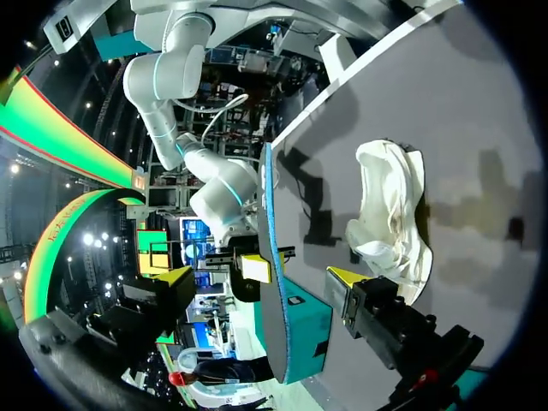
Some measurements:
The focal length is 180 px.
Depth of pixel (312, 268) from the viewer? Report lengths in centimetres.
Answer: Approx. 54.6 centimetres
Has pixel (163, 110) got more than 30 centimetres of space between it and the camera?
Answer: Yep
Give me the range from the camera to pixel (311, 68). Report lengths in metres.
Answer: Approx. 1.583 metres
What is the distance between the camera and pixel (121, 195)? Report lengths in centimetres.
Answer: Approx. 450.4 centimetres
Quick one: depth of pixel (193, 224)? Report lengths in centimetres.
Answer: Approx. 626.1 centimetres
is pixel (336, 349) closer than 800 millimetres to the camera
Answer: Yep
